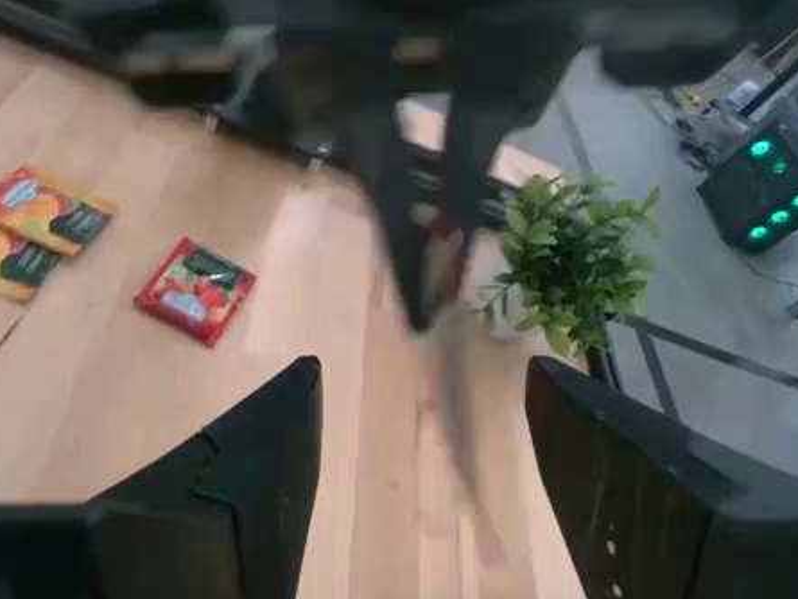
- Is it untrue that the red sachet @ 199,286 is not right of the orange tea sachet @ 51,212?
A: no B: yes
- B
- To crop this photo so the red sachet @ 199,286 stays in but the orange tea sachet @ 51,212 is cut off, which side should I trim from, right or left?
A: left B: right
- A
